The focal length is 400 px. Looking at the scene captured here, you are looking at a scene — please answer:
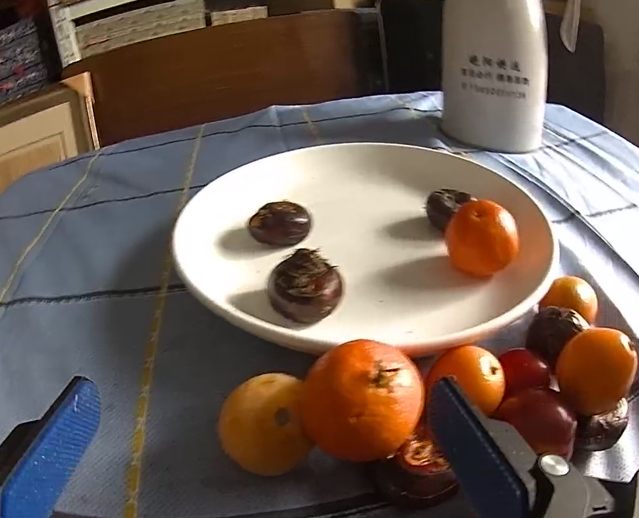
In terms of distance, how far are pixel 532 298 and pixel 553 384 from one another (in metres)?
0.044

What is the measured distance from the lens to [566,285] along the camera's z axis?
19.8cm

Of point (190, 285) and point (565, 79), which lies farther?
point (565, 79)

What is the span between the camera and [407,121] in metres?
0.529

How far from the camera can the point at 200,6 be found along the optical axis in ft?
3.217

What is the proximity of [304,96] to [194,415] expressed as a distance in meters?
1.108

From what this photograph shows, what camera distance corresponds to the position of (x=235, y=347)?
216 millimetres

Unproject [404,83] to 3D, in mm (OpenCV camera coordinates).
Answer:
(267, -522, 1112)

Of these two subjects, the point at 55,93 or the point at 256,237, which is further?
the point at 55,93

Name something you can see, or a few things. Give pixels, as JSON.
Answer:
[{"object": "white plate", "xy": [203, 270]}]

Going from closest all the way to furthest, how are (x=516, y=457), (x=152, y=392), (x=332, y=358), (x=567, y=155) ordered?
1. (x=516, y=457)
2. (x=332, y=358)
3. (x=152, y=392)
4. (x=567, y=155)

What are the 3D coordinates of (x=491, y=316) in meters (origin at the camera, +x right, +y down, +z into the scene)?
(0.095, 0.030, 0.204)

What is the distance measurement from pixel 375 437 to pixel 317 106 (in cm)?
56.7

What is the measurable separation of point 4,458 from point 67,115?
1168 millimetres

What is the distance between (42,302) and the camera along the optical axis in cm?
25.2

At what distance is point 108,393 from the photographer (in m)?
0.188

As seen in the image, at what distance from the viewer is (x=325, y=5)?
3.484 ft

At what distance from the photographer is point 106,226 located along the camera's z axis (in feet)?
1.118
